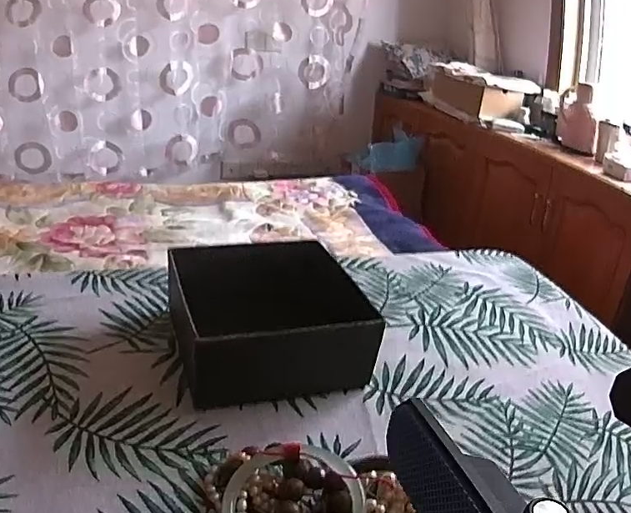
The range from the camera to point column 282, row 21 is two hundred seven centimetres.
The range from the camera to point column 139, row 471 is twenty-six centimetres.
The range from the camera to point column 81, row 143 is one hundred ninety-six centimetres.
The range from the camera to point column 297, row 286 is forty-three centimetres.
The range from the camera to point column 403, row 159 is two hundred seven centimetres.
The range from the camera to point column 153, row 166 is two hundred thirteen centimetres.
